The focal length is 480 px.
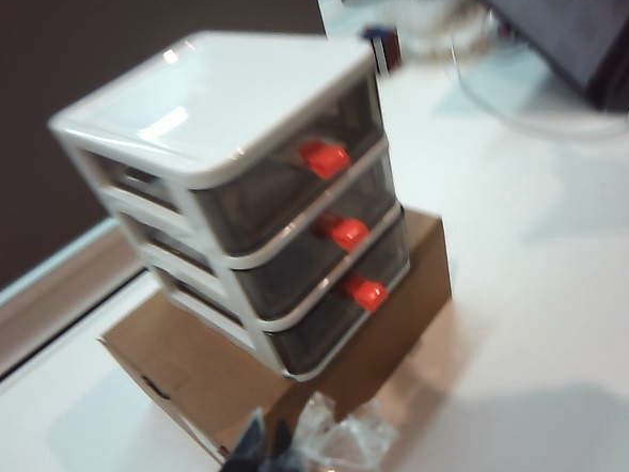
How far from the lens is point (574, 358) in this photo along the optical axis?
367 millimetres

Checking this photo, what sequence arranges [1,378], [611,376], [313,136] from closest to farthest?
[313,136]
[611,376]
[1,378]

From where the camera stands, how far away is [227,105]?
10.14 inches

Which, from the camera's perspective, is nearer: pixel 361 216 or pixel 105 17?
pixel 361 216

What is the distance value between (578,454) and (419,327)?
142 mm

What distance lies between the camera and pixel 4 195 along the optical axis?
58.7 cm

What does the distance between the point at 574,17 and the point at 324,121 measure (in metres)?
0.550

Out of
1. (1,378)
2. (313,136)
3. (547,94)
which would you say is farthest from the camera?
(547,94)

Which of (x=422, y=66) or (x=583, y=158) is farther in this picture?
(x=422, y=66)

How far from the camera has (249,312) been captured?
0.269 meters

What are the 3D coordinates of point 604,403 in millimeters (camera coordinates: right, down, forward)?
(202, 116, 335)

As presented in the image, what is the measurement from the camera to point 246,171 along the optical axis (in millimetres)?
221

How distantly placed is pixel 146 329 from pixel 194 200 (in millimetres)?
186

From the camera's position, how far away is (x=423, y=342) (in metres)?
0.411

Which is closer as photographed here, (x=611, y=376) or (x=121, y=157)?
(x=121, y=157)

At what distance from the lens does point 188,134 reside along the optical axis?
24.2cm

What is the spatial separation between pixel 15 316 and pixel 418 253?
0.493 meters

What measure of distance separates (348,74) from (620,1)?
2.082 feet

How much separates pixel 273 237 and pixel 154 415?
0.861ft

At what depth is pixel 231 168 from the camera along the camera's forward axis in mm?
216

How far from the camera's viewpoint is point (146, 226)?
328 mm

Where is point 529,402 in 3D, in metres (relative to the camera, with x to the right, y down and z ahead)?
(0.155, 0.120, 0.350)

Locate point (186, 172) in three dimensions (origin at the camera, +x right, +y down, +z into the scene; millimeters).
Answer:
(-56, -28, 214)
